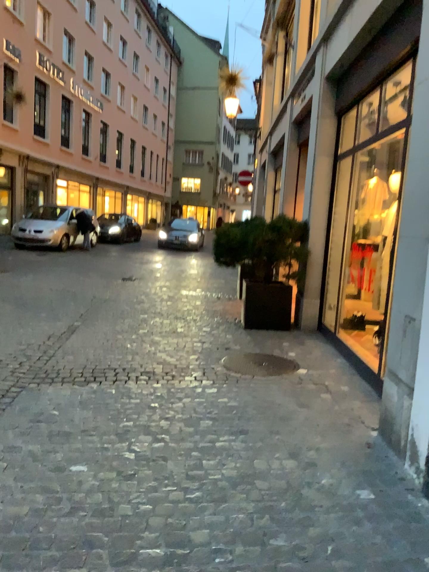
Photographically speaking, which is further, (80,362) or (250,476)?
(80,362)

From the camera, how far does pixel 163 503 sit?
7.24 feet

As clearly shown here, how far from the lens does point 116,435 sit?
288cm

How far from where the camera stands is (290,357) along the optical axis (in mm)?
4691

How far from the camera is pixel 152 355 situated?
4.60 meters

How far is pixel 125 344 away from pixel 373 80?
3517 millimetres

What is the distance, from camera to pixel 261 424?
10.3 ft

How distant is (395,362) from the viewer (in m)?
2.89

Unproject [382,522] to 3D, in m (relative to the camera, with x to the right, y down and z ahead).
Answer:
(0.75, 1.08, 2.12)

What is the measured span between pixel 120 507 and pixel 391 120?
11.5ft

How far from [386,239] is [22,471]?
301 cm

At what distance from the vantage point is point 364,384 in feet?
13.3

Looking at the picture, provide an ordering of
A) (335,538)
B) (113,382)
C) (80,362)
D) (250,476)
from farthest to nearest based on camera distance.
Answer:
(80,362)
(113,382)
(250,476)
(335,538)

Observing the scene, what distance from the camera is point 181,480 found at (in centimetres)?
240

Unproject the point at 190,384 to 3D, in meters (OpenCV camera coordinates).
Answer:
(-0.19, 0.85, 3.86)

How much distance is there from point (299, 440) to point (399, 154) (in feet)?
7.58

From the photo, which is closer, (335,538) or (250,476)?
(335,538)

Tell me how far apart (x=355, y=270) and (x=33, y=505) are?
11.9 feet

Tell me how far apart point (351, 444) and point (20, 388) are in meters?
2.42

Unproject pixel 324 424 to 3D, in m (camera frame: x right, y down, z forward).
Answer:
(0.74, 0.97, 3.17)

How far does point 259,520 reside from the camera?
6.91ft

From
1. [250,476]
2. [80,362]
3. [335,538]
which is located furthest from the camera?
[80,362]
